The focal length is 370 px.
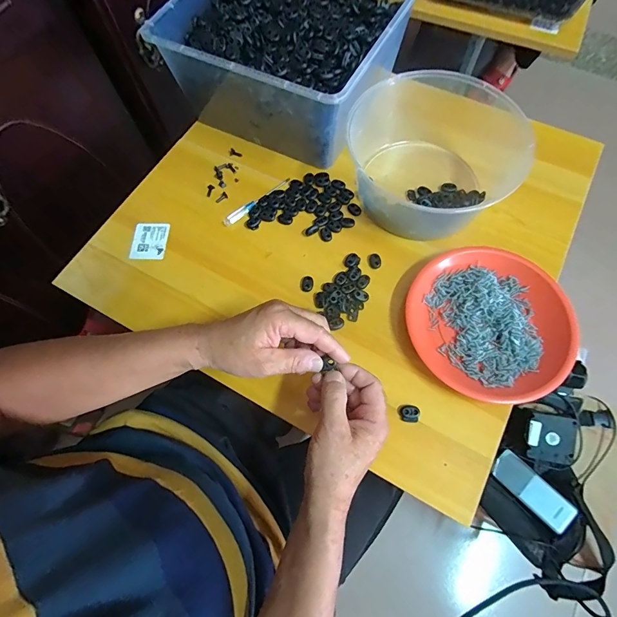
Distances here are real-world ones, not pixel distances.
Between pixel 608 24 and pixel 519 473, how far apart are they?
190.1cm

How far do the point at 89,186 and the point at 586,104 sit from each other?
1893 mm

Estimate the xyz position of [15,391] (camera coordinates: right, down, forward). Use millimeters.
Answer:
(-262, 74, 329)

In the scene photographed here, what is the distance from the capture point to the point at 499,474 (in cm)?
61.4

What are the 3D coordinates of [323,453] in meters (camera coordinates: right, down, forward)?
(0.014, 0.130, 0.330)

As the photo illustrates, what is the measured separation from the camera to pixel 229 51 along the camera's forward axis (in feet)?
1.66

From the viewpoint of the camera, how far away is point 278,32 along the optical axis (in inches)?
21.08

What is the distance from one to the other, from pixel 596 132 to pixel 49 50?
1948 millimetres

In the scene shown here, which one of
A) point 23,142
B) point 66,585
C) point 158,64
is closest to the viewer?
point 66,585

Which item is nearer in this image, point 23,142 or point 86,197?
point 23,142

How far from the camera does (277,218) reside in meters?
0.54

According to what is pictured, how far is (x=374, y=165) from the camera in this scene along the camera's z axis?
571mm

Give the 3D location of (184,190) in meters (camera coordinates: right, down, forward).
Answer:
(-0.187, -0.178, 0.555)

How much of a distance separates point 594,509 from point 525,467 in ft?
0.55

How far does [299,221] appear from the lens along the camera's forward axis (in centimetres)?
53.1

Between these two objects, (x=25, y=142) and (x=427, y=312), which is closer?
(x=427, y=312)

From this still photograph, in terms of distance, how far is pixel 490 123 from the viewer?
0.55 m

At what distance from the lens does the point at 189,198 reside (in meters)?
0.55

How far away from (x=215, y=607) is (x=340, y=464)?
153 millimetres

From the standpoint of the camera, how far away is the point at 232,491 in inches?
17.24

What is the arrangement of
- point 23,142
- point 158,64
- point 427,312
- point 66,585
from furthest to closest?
point 158,64 > point 23,142 > point 427,312 > point 66,585

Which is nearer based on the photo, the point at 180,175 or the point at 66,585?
the point at 66,585

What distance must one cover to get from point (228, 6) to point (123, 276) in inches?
17.19
